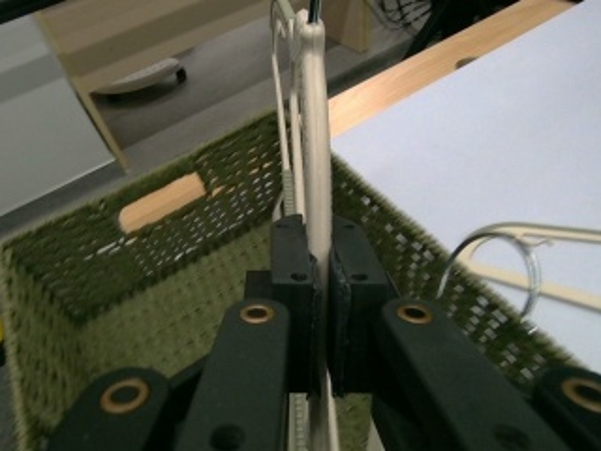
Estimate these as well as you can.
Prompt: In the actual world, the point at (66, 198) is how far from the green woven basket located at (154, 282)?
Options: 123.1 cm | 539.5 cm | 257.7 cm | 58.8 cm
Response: 123.1 cm

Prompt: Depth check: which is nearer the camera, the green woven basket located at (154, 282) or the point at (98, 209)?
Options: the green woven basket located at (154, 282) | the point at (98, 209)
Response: the point at (98, 209)

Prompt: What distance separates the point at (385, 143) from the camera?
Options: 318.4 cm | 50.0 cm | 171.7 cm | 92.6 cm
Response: 50.0 cm

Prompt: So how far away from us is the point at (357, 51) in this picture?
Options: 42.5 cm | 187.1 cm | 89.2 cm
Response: 187.1 cm

